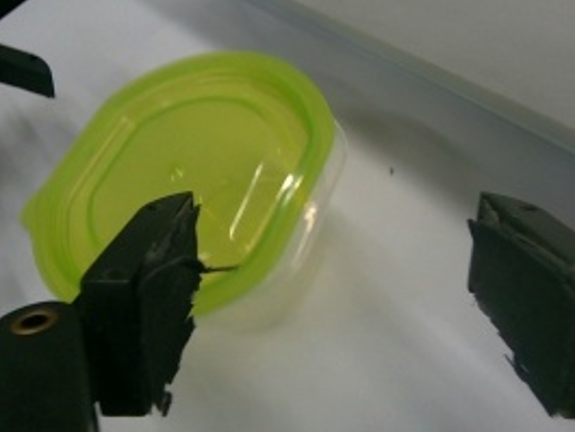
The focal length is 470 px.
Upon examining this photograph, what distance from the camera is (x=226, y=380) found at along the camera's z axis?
181mm

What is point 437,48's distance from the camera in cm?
20.4

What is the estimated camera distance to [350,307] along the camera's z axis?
179 mm

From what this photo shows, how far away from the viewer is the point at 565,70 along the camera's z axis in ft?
0.579

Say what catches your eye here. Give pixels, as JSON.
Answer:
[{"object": "tub", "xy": [205, 172]}]

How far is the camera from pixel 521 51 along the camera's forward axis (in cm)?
18.8

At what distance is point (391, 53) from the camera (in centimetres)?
21.8

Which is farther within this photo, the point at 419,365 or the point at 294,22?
the point at 294,22

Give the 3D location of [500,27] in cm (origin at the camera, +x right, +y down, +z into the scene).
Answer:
(9.1, -8.1, 19.7)

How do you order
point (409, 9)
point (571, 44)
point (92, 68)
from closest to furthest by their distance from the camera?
point (571, 44) < point (409, 9) < point (92, 68)

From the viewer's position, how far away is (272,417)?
0.169 m

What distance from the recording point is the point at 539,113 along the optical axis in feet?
0.563

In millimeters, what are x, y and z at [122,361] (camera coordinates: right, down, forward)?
(-25, 22, 73)

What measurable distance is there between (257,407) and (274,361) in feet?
0.055

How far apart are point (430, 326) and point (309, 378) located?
47 millimetres

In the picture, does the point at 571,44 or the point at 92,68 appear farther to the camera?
the point at 92,68

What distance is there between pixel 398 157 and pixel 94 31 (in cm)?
26.3

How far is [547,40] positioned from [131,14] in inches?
10.97
